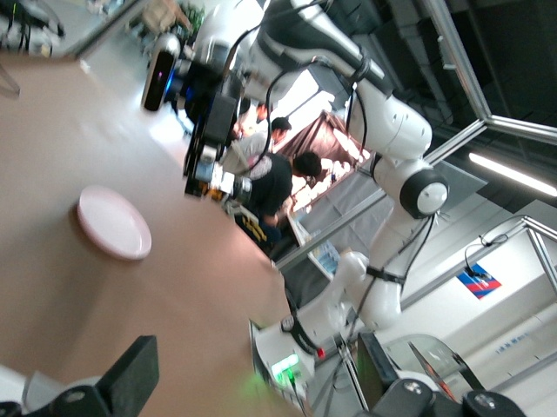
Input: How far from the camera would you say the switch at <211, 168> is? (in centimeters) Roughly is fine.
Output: 44 cm.
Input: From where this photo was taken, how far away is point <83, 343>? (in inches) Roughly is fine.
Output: 20 in.
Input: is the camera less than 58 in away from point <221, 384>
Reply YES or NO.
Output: YES.
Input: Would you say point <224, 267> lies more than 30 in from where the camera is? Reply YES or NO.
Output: YES.
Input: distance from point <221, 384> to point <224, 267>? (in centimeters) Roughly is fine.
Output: 48 cm.
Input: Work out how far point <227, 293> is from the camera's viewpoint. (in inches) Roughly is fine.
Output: 41 in.
